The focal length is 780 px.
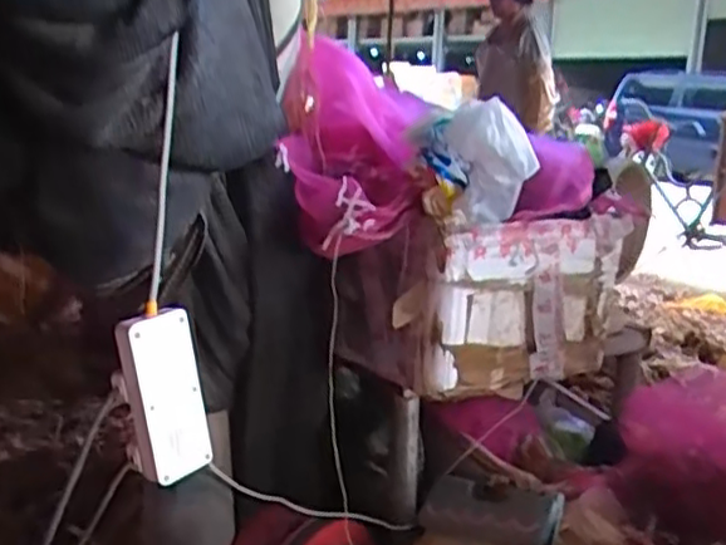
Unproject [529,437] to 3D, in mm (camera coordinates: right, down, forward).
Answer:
(331, 329, 1545)

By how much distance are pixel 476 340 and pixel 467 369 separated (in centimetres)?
4.7

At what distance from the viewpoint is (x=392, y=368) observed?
1126mm

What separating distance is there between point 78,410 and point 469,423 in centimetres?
117.1

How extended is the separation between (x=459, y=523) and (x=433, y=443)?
0.555ft

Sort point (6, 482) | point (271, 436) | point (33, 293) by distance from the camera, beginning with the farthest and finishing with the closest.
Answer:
point (33, 293) → point (6, 482) → point (271, 436)

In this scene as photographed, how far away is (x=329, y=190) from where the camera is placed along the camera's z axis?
103.6cm

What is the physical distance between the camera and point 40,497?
5.222ft

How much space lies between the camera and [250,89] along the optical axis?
3.137ft

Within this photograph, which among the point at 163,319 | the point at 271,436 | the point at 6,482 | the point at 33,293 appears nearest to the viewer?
the point at 163,319

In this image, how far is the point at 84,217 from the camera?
0.906 meters

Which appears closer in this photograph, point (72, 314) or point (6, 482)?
point (6, 482)

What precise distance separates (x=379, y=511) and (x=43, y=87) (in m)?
0.879

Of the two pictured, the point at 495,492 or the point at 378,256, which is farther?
the point at 495,492

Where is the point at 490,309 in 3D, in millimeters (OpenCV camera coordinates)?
(183, 53, 1116)

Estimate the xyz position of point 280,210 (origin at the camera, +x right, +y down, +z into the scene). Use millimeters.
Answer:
(-116, -88, 1098)

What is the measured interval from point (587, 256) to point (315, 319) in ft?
1.414

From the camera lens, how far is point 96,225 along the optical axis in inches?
35.25

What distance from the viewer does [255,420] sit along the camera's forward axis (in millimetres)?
1394

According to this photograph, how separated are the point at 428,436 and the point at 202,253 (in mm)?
602

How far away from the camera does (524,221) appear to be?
1.114 meters

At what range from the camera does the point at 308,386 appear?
133.8 cm
